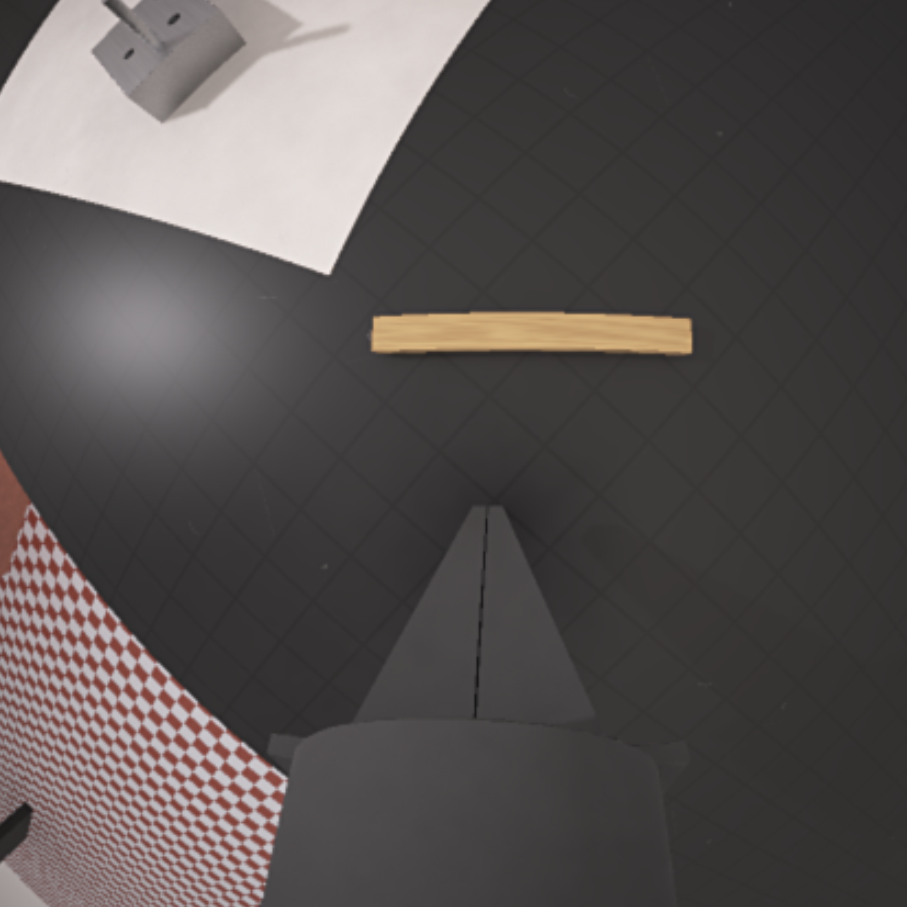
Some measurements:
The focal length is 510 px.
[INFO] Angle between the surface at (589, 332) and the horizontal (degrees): 0
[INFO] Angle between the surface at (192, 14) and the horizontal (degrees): 1
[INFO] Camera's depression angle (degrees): 82
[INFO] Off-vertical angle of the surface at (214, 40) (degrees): 0
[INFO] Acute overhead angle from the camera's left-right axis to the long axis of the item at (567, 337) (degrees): 1
